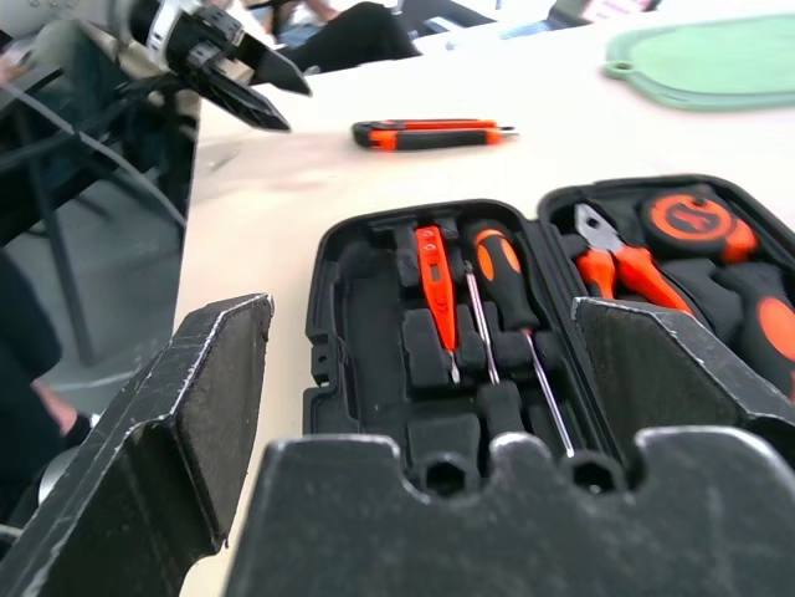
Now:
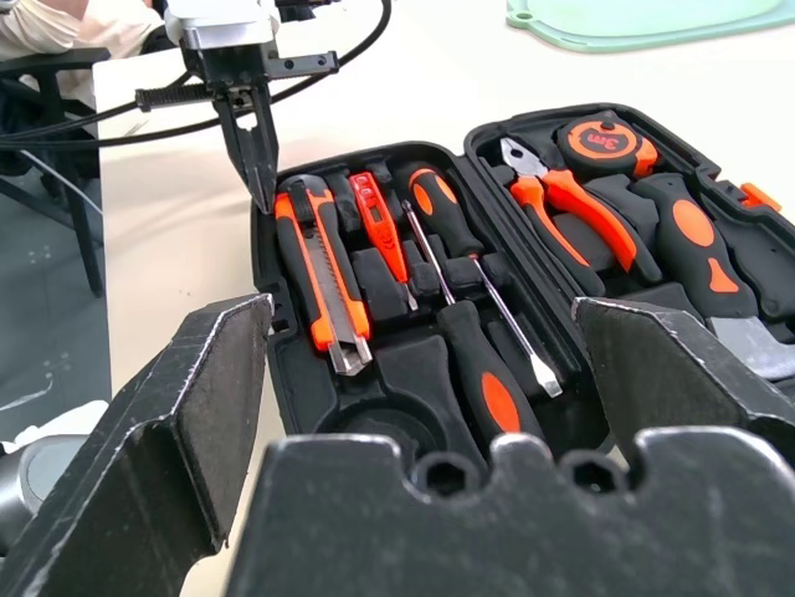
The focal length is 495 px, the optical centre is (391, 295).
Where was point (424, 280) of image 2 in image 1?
[471, 351]
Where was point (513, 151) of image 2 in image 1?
[589, 220]
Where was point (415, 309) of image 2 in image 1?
[457, 380]
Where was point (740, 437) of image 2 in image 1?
on the gripper
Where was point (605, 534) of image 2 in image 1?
on the gripper
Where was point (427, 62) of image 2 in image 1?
[517, 112]
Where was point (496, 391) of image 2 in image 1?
hidden
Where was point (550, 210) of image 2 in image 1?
[619, 291]
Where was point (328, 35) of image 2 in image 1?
[422, 77]
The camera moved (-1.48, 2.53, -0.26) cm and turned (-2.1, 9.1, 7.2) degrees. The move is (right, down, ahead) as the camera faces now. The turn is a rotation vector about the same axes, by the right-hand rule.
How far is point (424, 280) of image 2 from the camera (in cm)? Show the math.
Match in image 1: (471, 351)
Lens distortion: small
Corrected for the turn = (471, 351) rotated by (2.1, -9.1, -7.2) degrees = (397, 327)
Parallax in y = 327 - 280 = 47 px
Pixels from centre = 327 - 295 = 32 px
Depth = (focal length * move down - pixels from centre * move ahead) / parallax = (495 * 2.53 - 32 * (-0.26)) / 47 = (1252.35 - (-8.32)) / 47 = 1260.67 / 47 = 26.8 cm
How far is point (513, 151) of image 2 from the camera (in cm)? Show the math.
Match in image 1: (589, 220)
Lens distortion: small
Corrected for the turn = (589, 220) rotated by (2.1, -9.1, -7.2) degrees = (492, 187)
Parallax in y = 187 - 151 = 36 px
Pixels from centre = 187 - 295 = -108 px
Depth = (focal length * move down - pixels from centre * move ahead) / parallax = (495 * 2.53 - (-108) * (-0.26)) / 36 = (1252.35 - 28.08) / 36 = 1224.27 / 36 = 34.0 cm
